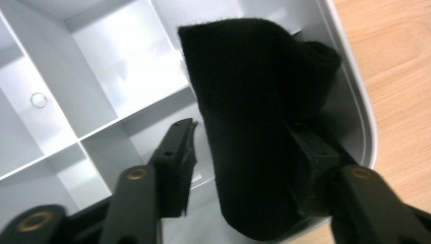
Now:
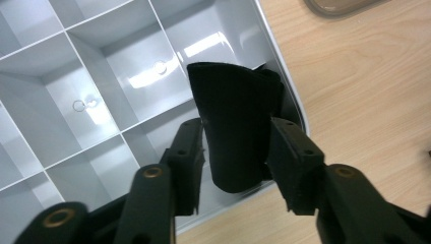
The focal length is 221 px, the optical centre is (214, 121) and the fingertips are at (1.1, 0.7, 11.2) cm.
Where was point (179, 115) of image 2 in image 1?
[174, 112]
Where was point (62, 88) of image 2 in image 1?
[16, 76]
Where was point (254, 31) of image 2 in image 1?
out of view
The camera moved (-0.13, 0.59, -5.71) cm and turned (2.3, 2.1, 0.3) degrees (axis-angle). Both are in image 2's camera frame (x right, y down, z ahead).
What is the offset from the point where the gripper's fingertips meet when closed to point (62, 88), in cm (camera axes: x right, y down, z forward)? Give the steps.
Match in image 1: (16, 76)
Lens distortion: small
Corrected for the turn = (16, 76) rotated by (-2.3, -2.1, -0.3) degrees = (2, 85)
Shift in x = 2 − 62 = -60 px
Pixels from centre = 2 − 214 = -212 px
Depth = (focal length × move right − pixels from centre × move ahead) ÷ shift = (221 × (-0.13) − (-212) × (-5.71)) ÷ (-60) = (-28.73 − 1210.52) ÷ (-60) = -1239.25 ÷ (-60) = 20.7 cm
Right of the camera ≈ -14.4 cm
Down from the camera ≈ -3.1 cm
From the fingertips = (right, down, depth) − fingertips = (-14.4, -3.1, 20.7) − (1.1, 0.7, 11.2) = (-15.5, -3.8, 9.5) cm
Between the fingers? no
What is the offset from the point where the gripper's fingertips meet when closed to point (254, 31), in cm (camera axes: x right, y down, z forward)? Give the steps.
Match in image 1: out of view, so can't triangulate
Estimated depth ≈ 15.8 cm
Right of the camera = (x − centre x) × depth ÷ focal length = (254 − 214) × 15.8 ÷ 221 = 2.9 cm
Down from the camera = (y − centre y) × depth ÷ focal length = (31 − 121) × 15.8 ÷ 221 = -6.4 cm
From the fingertips = (right, down, depth) − fingertips = (2.9, -6.4, 15.8) − (1.1, 0.7, 11.2) = (1.8, -7.1, 4.6) cm
Between the fingers? no
